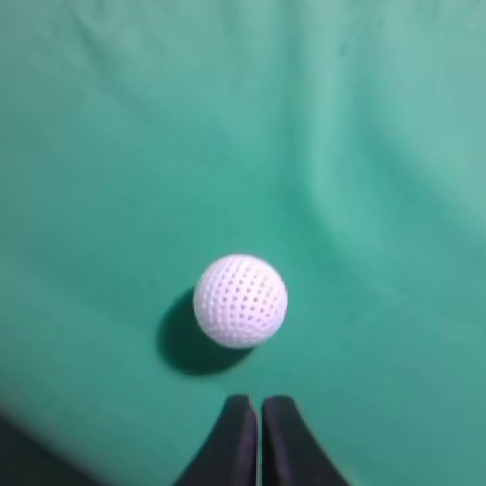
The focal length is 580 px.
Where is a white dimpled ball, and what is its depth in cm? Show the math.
Pixel: (241, 294)
Edges: (207, 268), (273, 334)
Apparent span = sqrt((273 - 207)^2 + (334 - 268)^2) = 93 px
Physical span ≈ 3.8 cm
Distance = focal length * physical span / apparent span = 580 * 3.8 / 93 = 23.7 cm
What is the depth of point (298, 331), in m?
0.262
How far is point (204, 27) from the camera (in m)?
0.286
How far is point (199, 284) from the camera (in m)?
0.238
